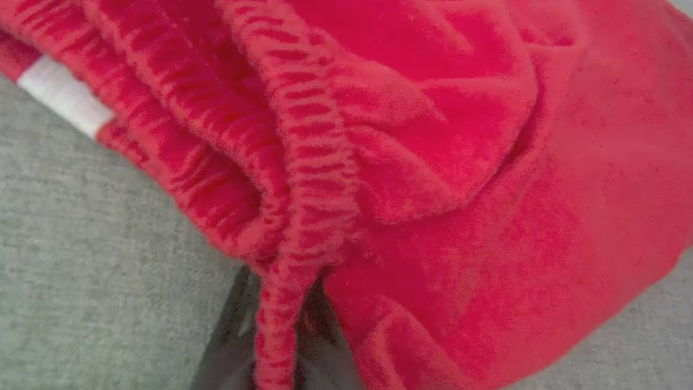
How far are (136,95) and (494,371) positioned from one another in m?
0.096

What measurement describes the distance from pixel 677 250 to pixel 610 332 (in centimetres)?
4.5

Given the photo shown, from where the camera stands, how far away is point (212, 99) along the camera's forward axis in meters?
0.084

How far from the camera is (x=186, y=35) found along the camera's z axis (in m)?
0.086

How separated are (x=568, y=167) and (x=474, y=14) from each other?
50mm

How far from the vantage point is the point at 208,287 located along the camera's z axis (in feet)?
0.300

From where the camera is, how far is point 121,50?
0.266 ft

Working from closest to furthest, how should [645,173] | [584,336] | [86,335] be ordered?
1. [86,335]
2. [584,336]
3. [645,173]

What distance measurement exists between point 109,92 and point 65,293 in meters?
0.038

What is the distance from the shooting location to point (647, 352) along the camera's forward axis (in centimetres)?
14.1

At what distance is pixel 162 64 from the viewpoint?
0.083 m

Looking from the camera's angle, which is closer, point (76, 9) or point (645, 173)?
point (76, 9)

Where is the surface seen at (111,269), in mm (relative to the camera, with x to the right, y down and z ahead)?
(-45, 14, 85)

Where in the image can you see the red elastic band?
[297, 190]

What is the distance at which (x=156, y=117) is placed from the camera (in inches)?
3.35

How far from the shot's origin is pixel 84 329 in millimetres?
79

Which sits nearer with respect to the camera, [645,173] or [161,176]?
[161,176]

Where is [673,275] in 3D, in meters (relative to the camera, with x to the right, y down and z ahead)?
(0.105, 0.026, 0.161)
